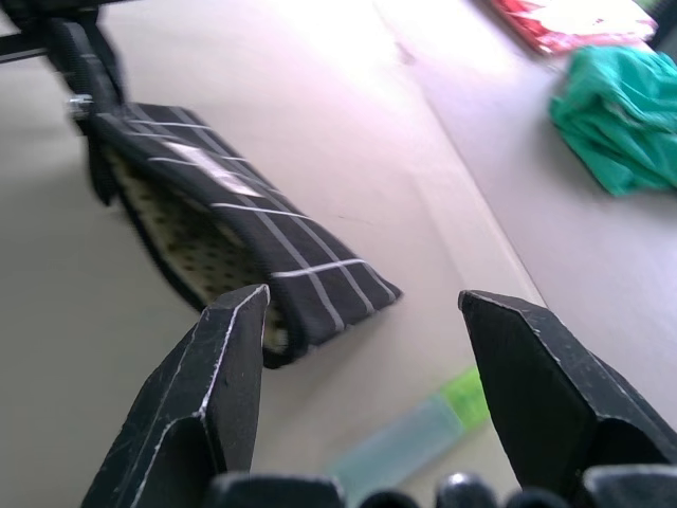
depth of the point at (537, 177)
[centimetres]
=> 36
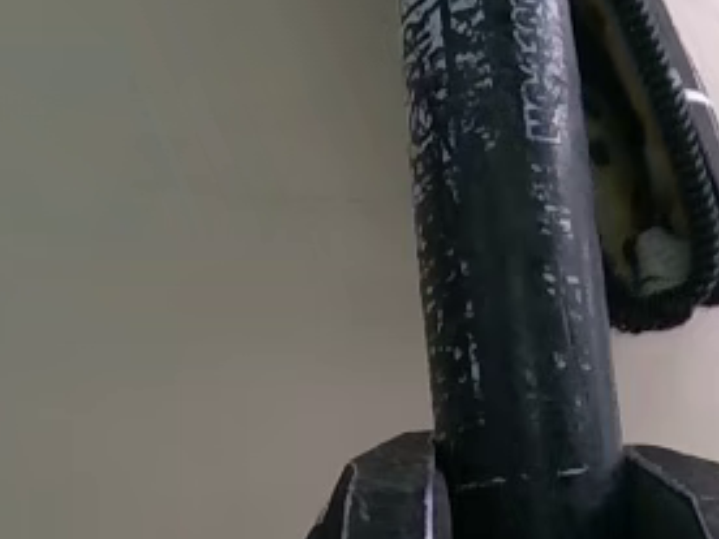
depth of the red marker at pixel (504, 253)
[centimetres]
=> 9
